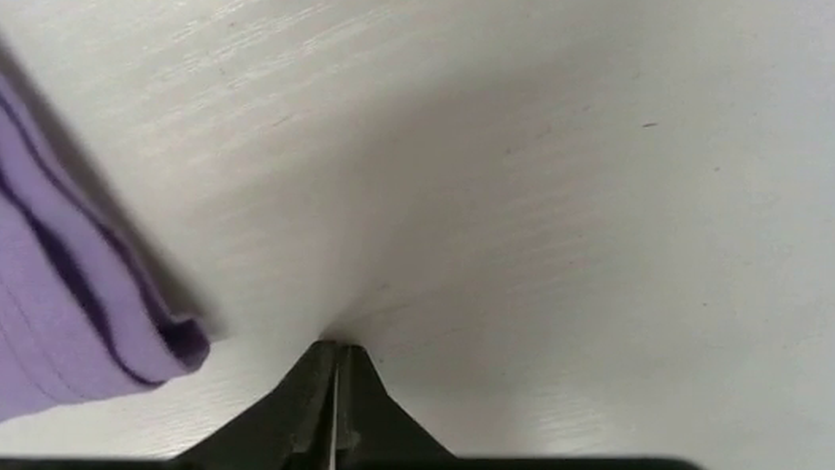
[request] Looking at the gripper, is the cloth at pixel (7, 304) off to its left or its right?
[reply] left
